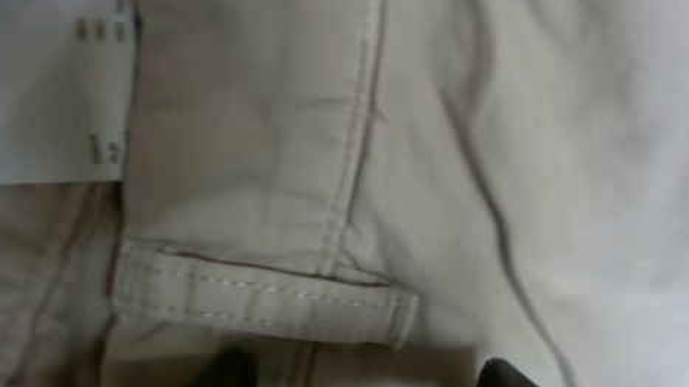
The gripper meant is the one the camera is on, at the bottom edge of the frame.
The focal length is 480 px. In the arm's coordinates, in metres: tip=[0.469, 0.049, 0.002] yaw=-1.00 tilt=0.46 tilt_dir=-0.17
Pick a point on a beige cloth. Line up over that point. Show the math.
Beige cloth: at (472, 167)
Going straight down, the gripper lands at: (356, 368)
Error right in the image ~ 0.026 m
Error up in the image ~ 0.041 m
Image right, in the arm's axes = (cos(yaw), sin(yaw)) = (cos(-1.00), sin(-1.00)) = (0.540, -0.841)
Image up, in the arm's axes = (-sin(yaw), cos(yaw)) = (0.841, 0.540)
Move = error right * image right + error up * image up = 0.026 * (0.540, -0.841) + 0.041 * (0.841, 0.540) = (0.049, 0.000) m
New position = tip + move = (0.469, 0.049) + (0.049, 0.000) = (0.518, 0.049) m
Distance to move = sqrt(0.049**2 + 0.000**2) = 0.049 m
Already lined up (within 0.02 m)? 0.049 >= 0.02, so no
